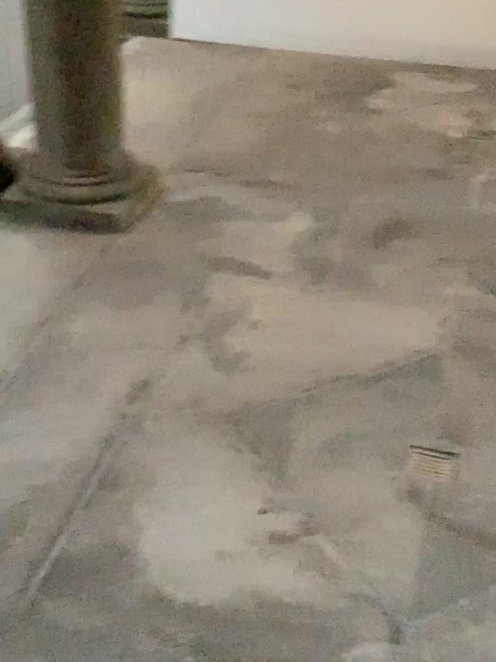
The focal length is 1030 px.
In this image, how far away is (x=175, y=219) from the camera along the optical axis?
4684mm

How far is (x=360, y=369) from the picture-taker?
373cm

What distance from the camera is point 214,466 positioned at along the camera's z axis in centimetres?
325

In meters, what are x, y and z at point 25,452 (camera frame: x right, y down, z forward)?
(-0.71, 0.39, 3.26)

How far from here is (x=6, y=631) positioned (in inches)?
104

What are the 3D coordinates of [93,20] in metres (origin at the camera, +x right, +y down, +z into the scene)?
(-0.65, -1.31, 4.27)

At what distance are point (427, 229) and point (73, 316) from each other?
5.66 feet

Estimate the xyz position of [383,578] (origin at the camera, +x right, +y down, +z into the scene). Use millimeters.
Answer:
(373, 680, 2869)

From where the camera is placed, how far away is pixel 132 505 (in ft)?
10.1

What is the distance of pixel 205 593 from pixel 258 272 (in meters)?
1.80

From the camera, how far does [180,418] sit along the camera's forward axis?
3.45 m

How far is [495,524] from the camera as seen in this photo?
10.1 ft

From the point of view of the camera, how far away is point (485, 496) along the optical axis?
3.18 meters

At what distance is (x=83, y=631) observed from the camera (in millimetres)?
2655

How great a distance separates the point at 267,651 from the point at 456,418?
1210 millimetres
